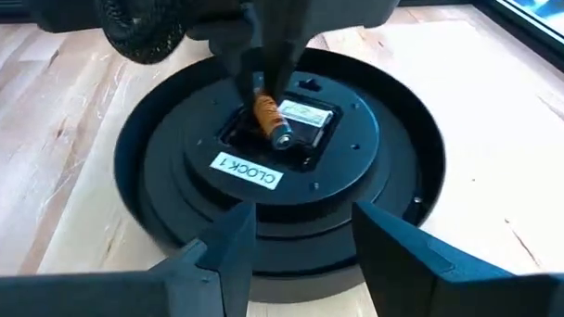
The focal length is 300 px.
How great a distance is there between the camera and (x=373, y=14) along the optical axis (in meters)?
0.101

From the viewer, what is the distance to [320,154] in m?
0.175

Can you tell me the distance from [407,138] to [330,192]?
0.080 m

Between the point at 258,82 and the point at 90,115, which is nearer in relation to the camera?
the point at 258,82

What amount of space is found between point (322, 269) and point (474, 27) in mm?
396

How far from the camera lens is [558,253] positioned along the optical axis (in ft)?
0.597

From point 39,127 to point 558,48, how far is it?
513 millimetres

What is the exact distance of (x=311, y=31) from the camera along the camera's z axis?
9.6cm

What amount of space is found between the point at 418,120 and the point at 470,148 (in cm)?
7.1

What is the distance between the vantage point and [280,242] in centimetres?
15.9

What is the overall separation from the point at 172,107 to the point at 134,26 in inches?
4.39

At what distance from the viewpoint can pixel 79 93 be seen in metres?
0.285

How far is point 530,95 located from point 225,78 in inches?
11.26

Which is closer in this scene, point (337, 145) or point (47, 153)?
point (337, 145)

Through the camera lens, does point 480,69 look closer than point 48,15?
No

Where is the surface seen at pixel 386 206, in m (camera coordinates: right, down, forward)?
(0.058, 0.027, 0.168)

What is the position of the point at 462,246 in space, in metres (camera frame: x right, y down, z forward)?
(0.111, 0.054, 0.184)

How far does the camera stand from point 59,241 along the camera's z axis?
0.183 m

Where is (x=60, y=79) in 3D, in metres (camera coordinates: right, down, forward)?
(-0.223, -0.080, 0.302)

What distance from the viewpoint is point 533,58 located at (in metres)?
0.333

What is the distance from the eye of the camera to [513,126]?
0.847ft

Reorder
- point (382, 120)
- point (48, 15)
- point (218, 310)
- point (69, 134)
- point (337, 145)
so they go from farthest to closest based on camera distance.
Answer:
1. point (69, 134)
2. point (382, 120)
3. point (337, 145)
4. point (48, 15)
5. point (218, 310)

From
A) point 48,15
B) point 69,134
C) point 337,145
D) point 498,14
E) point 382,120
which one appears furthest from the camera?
point 498,14
